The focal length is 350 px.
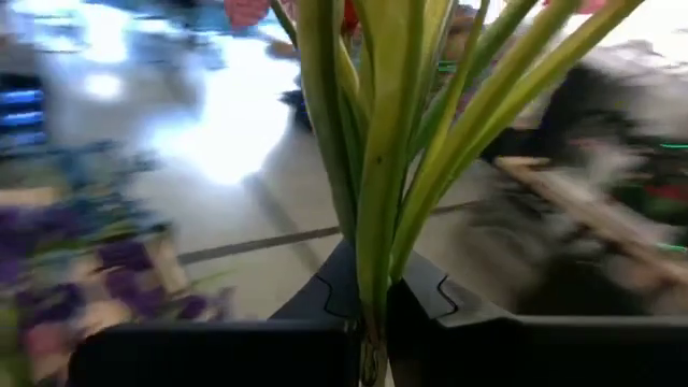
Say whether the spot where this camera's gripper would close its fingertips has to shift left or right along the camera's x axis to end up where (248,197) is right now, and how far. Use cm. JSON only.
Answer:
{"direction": "left", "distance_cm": 64.7}

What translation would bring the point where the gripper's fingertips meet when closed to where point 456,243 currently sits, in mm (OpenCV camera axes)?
(965, 439, 2863)

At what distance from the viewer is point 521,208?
102.77 inches

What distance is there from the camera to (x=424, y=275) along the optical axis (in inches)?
2.96

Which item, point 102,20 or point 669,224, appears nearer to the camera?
point 669,224

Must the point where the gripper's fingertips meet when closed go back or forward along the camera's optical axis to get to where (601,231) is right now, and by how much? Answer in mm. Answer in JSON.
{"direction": "forward", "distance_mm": 1974}

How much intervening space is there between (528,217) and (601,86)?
138.7 cm

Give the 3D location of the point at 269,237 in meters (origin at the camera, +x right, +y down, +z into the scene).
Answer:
(-0.441, 0.287, 2.123)

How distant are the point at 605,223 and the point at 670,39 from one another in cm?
190.7

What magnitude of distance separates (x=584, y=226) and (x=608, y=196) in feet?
1.382

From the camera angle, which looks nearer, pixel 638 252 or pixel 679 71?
pixel 638 252

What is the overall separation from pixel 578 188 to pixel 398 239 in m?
2.920

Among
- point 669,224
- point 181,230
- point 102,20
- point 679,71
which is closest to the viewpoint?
point 181,230

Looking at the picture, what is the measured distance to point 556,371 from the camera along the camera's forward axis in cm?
3.6

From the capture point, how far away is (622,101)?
2.760 metres

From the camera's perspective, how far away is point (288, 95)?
420.5 centimetres

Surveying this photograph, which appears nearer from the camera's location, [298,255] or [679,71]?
[298,255]

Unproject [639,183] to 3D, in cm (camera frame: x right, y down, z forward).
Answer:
(207.0, -4.4, 240.1)

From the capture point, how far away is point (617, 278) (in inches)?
85.48

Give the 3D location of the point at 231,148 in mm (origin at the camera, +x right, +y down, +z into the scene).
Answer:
(-891, -330, 2818)

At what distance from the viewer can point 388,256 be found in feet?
0.256

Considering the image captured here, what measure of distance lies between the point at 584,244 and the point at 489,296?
71.2 centimetres

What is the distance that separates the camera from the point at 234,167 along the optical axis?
2.633 m

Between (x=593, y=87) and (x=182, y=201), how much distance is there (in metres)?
3.353

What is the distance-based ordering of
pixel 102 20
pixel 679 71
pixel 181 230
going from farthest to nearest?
pixel 102 20 > pixel 679 71 > pixel 181 230

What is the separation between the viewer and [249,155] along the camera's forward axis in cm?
284.2

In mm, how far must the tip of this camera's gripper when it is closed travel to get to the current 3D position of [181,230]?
2023
